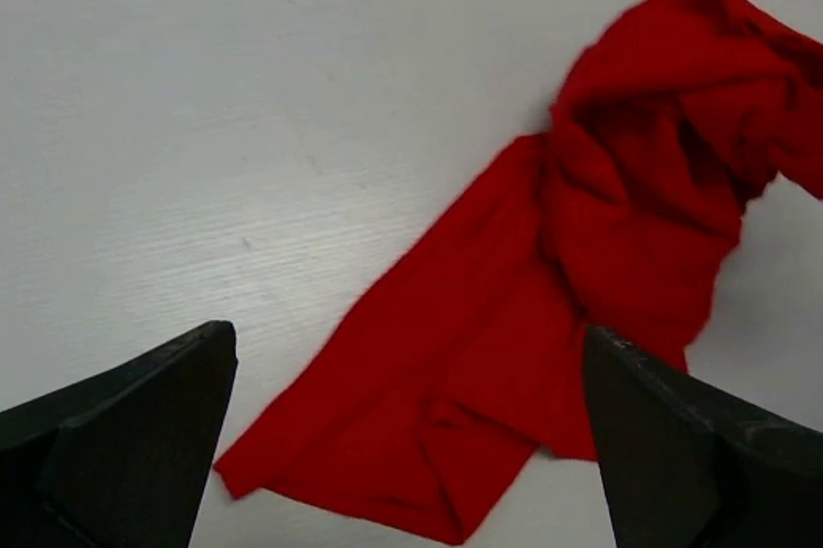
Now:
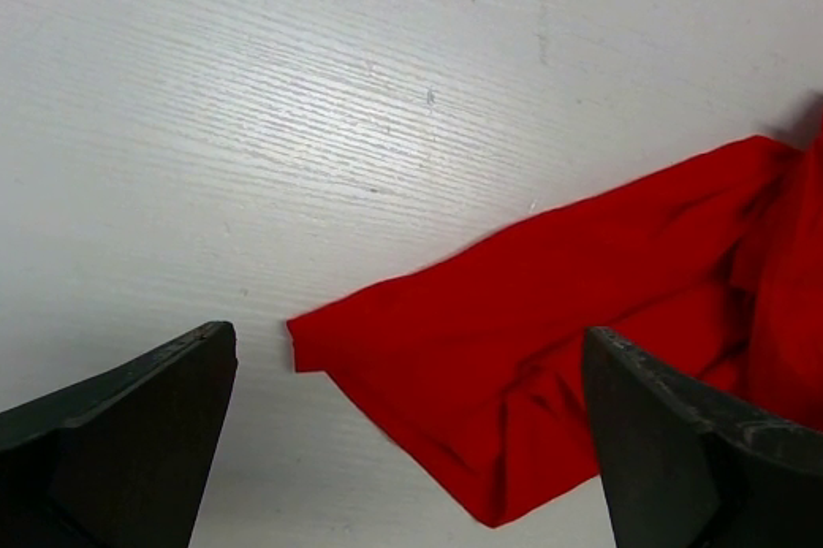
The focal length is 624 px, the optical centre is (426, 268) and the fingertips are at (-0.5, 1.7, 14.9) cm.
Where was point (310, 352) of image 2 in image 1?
[242, 478]
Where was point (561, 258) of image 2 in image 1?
[408, 306]
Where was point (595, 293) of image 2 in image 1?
[450, 318]
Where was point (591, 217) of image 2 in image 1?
[417, 263]
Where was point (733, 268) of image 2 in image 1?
[544, 247]
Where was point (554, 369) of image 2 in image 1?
[445, 394]
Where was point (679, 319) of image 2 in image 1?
[527, 305]
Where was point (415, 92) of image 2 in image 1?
[232, 246]
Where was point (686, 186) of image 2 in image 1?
[479, 202]
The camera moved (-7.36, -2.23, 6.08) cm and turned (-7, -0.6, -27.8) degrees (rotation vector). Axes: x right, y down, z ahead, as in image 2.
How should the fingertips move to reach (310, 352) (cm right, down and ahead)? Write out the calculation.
In image 1: (242, 478)
Lens distortion: small
With the camera's turn undone = (242, 478) rotated by (7, 0.6, 27.8) degrees = (196, 294)
Shift in x = 196 - 310 = -114 px
Pixels from centre = 196 - 426 = -230 px
Depth = (focal length · move right - pixels from centre · move ahead) / shift = (624 · (-7.36) - (-230) · 6.08) / (-114) = (-4592.64 - (-1398.4)) / (-114) = -3194.24 / (-114) = 28.0 cm
Right of the camera = (x - centre x) · depth / focal length = (310 - 426) · 28.0 / 624 = -5.2 cm
Down from the camera = (y - centre y) · depth / focal length = (352 - 268) · 28.0 / 624 = 3.8 cm
Offset = (right, down, depth) - fingertips = (-5.2, 3.8, 28.0) - (-0.5, 1.7, 14.9) = (-4.7, 2.1, 13.1) cm
Between the fingers? no
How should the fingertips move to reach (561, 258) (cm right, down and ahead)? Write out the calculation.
In image 1: (408, 306)
Lens distortion: small
With the camera's turn undone = (408, 306) rotated by (7, 0.6, 27.8) degrees = (417, 221)
Shift in x = 417 - 561 = -144 px
Pixels from centre = 417 - 426 = -9 px
Depth = (focal length · move right - pixels from centre · move ahead) / shift = (624 · (-7.36) - (-9) · 6.08) / (-144) = (-4592.64 - (-54.72)) / (-144) = -4537.92 / (-144) = 31.5 cm
Right of the camera = (x - centre x) · depth / focal length = (561 - 426) · 31.5 / 624 = 6.8 cm
Down from the camera = (y - centre y) · depth / focal length = (258 - 268) · 31.5 / 624 = -0.5 cm
Offset = (right, down, depth) - fingertips = (6.8, -0.5, 31.5) - (-0.5, 1.7, 14.9) = (7.3, -2.2, 16.6) cm
Between the fingers? no
